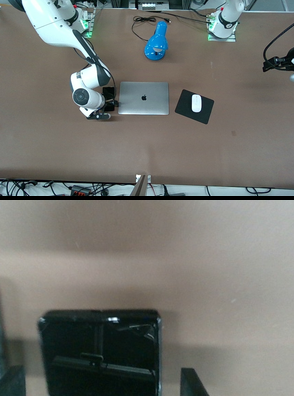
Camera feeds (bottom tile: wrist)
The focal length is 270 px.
how far the phone at (102, 375) from gripper fingers
Answer in centimeters.
1.3cm.
